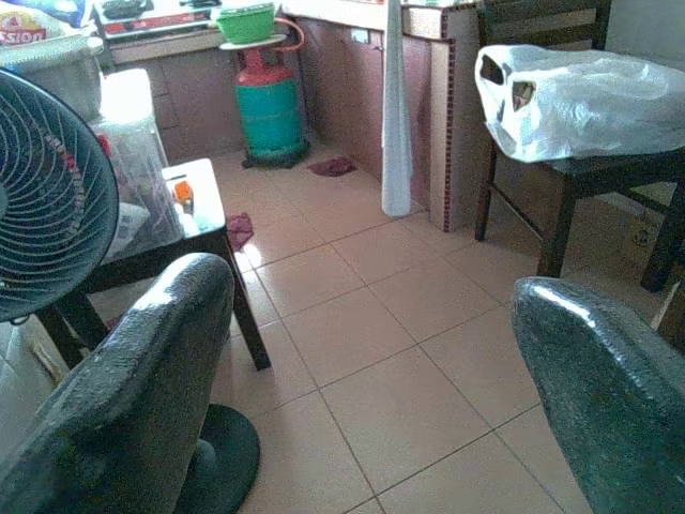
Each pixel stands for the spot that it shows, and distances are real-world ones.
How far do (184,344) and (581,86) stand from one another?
998 millimetres

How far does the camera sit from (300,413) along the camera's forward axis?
943 millimetres

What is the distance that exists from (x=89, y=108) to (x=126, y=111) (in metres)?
0.059

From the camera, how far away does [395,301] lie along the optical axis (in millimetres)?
1193

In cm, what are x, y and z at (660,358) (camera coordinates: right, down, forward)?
(4.6, 1.5, 6.4)

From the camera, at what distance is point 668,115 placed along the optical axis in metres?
0.852

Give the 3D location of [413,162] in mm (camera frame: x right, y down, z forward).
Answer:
(228, -323, 1476)

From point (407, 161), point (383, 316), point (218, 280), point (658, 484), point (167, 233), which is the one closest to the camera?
point (658, 484)

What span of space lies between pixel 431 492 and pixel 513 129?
2.475 ft

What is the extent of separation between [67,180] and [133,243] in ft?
1.059

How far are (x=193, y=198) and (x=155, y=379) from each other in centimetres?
90.5

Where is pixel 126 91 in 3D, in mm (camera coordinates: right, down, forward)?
(-406, -306, 796)

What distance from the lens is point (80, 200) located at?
1.481 ft

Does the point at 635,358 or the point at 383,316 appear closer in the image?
the point at 635,358

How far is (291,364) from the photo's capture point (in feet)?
3.447

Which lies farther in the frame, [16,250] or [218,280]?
[16,250]

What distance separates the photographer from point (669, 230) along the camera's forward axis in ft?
3.407

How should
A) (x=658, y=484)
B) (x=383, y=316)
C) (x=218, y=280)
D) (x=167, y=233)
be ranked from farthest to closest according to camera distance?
(x=383, y=316) → (x=167, y=233) → (x=218, y=280) → (x=658, y=484)

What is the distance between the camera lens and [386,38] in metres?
1.261

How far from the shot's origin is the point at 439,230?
56.87 inches

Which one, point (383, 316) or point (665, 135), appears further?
point (383, 316)

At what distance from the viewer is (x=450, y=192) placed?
135.8 cm
